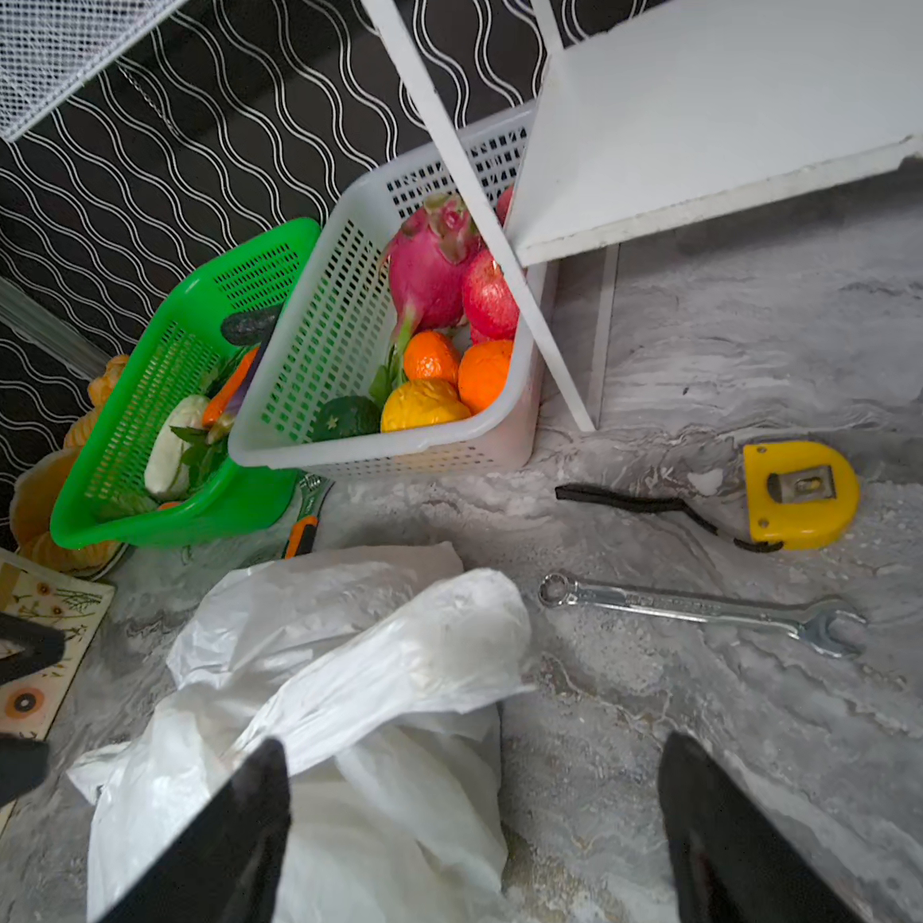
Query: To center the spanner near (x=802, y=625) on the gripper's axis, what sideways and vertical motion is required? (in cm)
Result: right 17.6, down 11.1
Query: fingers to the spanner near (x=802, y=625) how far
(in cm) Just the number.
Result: 25.7
